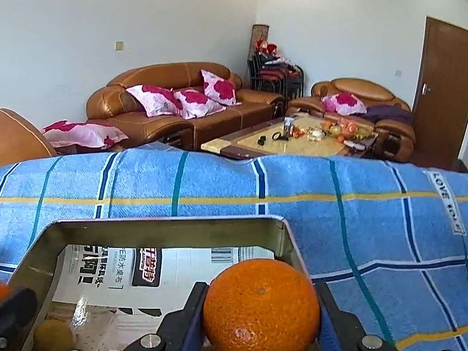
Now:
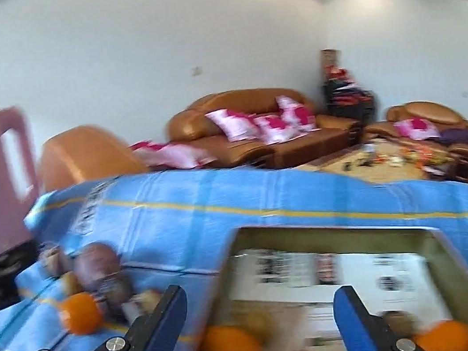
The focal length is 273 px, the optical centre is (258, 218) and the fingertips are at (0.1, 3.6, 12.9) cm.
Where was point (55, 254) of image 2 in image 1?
out of view
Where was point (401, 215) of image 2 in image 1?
[256, 199]
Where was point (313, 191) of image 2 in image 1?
[153, 174]
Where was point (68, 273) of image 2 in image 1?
out of view
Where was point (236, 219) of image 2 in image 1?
[73, 210]
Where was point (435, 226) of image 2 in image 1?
[293, 213]
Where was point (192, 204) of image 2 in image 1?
[36, 197]
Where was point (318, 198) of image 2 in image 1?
[158, 182]
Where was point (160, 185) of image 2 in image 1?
[12, 178]
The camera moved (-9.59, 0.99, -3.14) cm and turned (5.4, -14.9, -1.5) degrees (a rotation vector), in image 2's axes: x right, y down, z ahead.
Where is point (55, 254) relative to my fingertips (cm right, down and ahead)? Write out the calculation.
Same point in image 1: out of view, so can't triangulate
Depth ≈ 23.5 cm
Right of the camera ≈ -22.3 cm
Down from the camera ≈ 3.9 cm
From the fingertips = (right, down, depth) - fingertips = (-22.3, 3.9, 23.5) - (0.1, 3.6, 12.9) = (-22.4, 0.3, 10.6) cm
Would the fingertips close on that exact spot? no
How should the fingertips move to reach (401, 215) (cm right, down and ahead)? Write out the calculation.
Same point in image 1: (256, 199)
Lens distortion: too large to triangulate
Depth ≈ 26.6 cm
Right of the camera ≈ 15.5 cm
Down from the camera ≈ -0.4 cm
From the fingertips = (right, down, depth) - fingertips = (15.5, -0.4, 26.6) - (0.1, 3.6, 12.9) = (15.4, -4.0, 13.7) cm
Would the fingertips close on that exact spot? no
